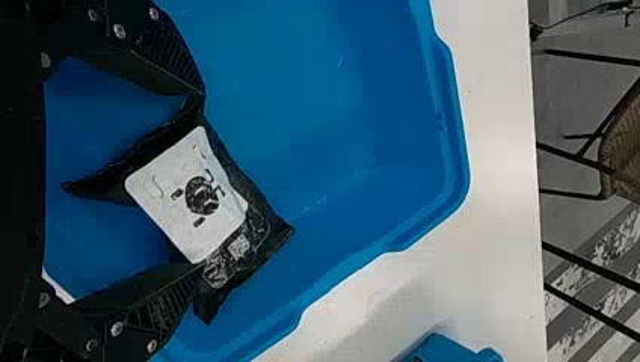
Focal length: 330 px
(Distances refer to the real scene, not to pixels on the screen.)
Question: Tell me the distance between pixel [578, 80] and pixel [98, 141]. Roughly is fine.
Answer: 2.15 m.

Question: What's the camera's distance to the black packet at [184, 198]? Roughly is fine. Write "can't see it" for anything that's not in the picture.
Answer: 0.18 m.

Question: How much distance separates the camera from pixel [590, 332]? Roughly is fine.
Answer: 2.86 m.

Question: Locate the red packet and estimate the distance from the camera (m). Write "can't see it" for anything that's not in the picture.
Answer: can't see it

